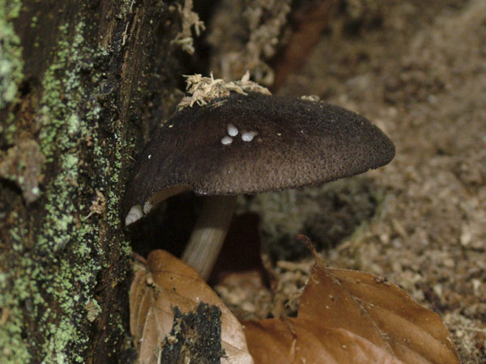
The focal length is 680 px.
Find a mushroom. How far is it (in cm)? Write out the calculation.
Pixel: (248, 158)
Endpoints: (126, 192), (374, 126)
Apparent span = sqrt((374 - 126)**2 + (192 - 126)**2) = 257 px
Actual span ~ 6.4 cm
Distance = focal length * actual span / apparent span = 680 * 6.4 / 257 = 16.9 cm
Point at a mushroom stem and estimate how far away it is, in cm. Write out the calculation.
Pixel: (209, 234)
Endpoints: (196, 269), (223, 196)
Apparent span = sqrt((223 - 196)**2 + (269 - 196)**2) = 78 px
Actual span ~ 2.3 cm
Distance = focal length * actual span / apparent span = 680 * 2.3 / 78 = 20.1 cm
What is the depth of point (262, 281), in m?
0.222
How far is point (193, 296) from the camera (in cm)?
18.0
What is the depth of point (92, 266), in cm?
17.0
